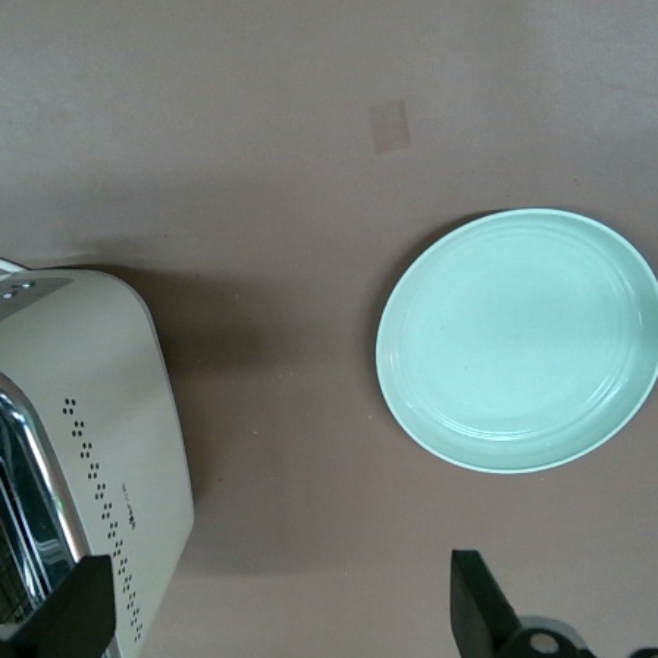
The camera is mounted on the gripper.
If the hand sits mid-frame, which side of it, right or left, has less room to spare because of the toaster?
=> Left
Suppose the planner flips the frame vertically. Which side, left or right, holds the pale mint-green plate @ (520, 344)?
=> Right
